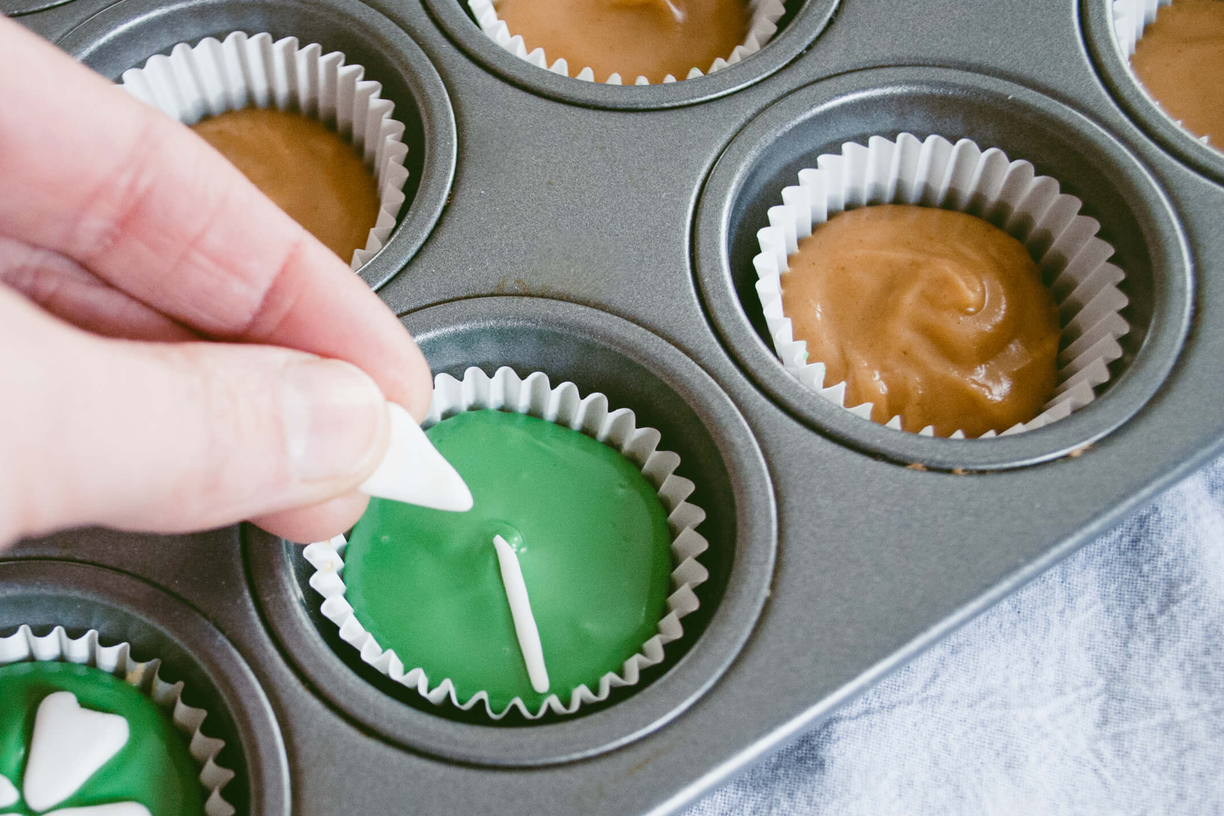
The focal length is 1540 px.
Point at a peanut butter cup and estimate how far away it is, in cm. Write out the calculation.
Location: (926, 316)
Opposite edges: (796, 254), (1056, 381)
Span in pixels = sqrt((1056 - 796)^2 + (381 - 254)^2) = 289 px
Physical span ≈ 4.3 cm
Depth = focal length * physical span / span in pixels = 1540 * 4.3 / 289 = 22.9 cm
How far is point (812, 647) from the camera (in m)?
0.19
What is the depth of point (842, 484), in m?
0.20
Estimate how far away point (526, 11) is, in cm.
25.6
